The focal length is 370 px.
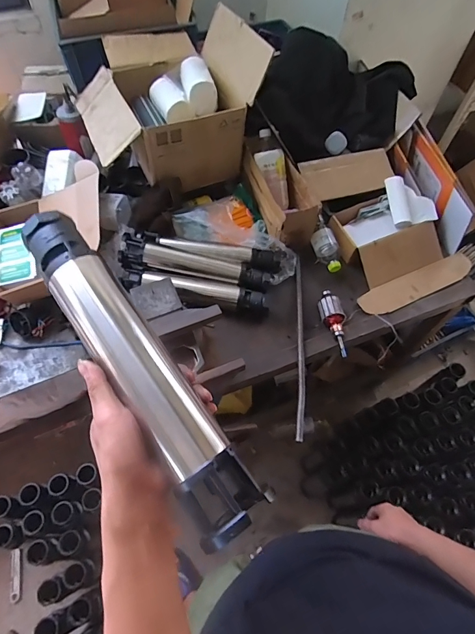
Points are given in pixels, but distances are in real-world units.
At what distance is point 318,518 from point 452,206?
1.14 metres

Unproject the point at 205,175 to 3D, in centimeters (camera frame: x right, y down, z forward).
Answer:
(-8.7, -38.1, 98.7)

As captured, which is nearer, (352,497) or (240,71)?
(240,71)

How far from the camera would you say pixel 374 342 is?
4.693ft

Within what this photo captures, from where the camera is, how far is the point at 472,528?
41.13 inches

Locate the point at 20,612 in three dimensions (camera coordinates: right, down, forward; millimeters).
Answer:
(-694, 944, 1171)

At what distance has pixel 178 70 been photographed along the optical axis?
101.2cm

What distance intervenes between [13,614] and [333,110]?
1821 mm

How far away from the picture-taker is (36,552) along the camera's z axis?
0.97 meters

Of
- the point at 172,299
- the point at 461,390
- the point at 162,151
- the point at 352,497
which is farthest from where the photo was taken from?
the point at 461,390

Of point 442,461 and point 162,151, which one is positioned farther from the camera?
point 442,461

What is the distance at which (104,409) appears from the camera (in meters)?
0.32

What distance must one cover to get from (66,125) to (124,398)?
3.418 ft

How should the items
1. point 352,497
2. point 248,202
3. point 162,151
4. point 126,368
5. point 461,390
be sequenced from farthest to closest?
point 461,390 → point 352,497 → point 248,202 → point 162,151 → point 126,368

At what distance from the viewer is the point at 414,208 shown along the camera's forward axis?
3.312ft

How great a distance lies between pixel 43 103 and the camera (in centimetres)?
115.8

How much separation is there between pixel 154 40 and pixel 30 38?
589 millimetres

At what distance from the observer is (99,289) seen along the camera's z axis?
0.37m

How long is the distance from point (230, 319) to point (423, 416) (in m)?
0.76

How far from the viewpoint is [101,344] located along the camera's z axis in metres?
0.35

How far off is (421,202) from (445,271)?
204 millimetres

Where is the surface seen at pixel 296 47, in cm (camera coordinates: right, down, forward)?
(17.8, -81.2, 110.5)

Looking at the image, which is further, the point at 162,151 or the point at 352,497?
the point at 352,497
